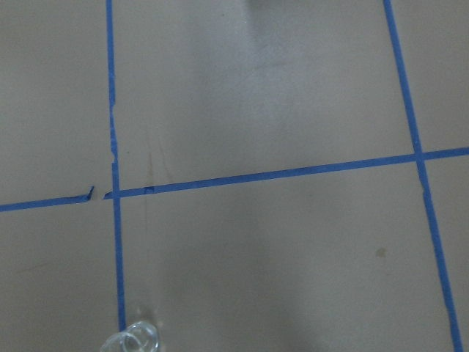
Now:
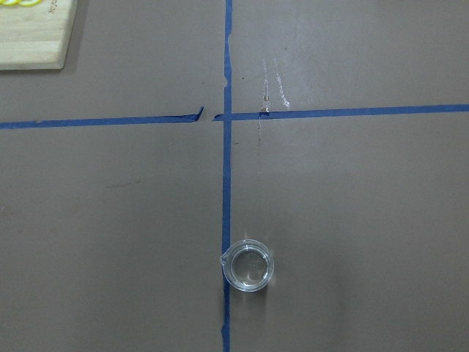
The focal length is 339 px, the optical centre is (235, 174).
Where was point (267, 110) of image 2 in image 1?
[152, 184]
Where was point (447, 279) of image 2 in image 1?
[315, 339]
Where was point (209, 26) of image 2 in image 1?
[94, 98]
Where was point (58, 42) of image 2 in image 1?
out of view
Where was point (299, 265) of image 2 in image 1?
[185, 336]
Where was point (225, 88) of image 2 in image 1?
[112, 164]
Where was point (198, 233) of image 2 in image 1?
[97, 312]
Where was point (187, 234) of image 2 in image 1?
[87, 313]
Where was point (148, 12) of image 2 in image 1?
[36, 87]
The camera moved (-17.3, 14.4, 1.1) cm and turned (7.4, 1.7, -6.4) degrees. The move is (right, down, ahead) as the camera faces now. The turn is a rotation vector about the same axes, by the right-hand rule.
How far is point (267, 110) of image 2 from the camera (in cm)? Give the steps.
Match in image 1: (152, 184)
Lens distortion: small
With the camera's turn undone = (152, 184) rotated by (-7.4, -1.7, 6.4) degrees = (137, 218)
Parallax in x = 137 - 267 = -130 px
Pixels from centre = 137 - 235 = -98 px
Depth = (focal length · move right - pixels from centre · move ahead) / parallax = (339 · (-17.3) - (-98) · 1.1) / (-130) = (-5864.7 - (-107.8)) / (-130) = -5756.9 / (-130) = 44.3 cm
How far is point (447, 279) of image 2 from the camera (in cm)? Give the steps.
Match in image 1: (315, 339)
Lens distortion: small
With the camera's turn undone = (315, 339) rotated by (-7.4, -1.7, 6.4) degrees = (288, 404)
Parallax in x = 288 - 447 = -159 px
Pixels from centre = 288 - 235 = 53 px
Depth = (focal length · move right - pixels from centre · move ahead) / parallax = (339 · (-17.3) - 53 · 1.1) / (-159) = (-5864.7 - 58.3) / (-159) = -5923 / (-159) = 37.3 cm
